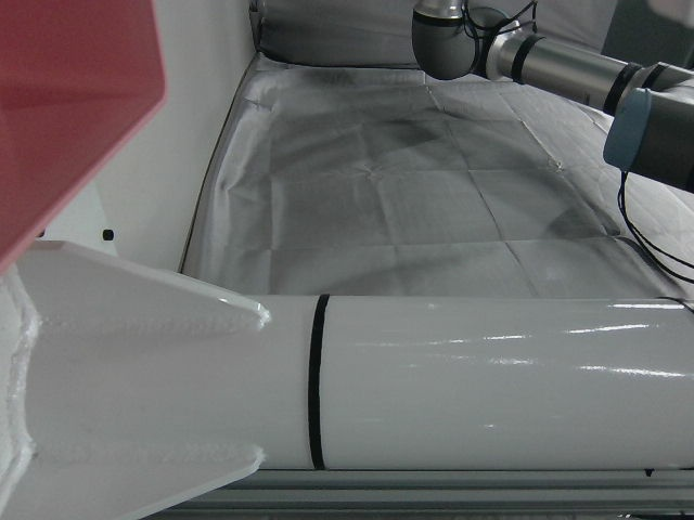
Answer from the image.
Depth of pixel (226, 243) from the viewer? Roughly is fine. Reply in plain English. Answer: From the lens, pixel (226, 243) is about 72 centimetres away.
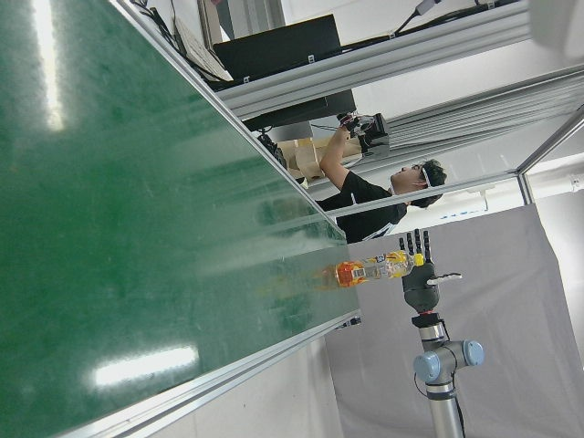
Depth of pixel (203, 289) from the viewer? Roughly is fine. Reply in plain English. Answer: From the lens, pixel (203, 289) is about 32 centimetres away.
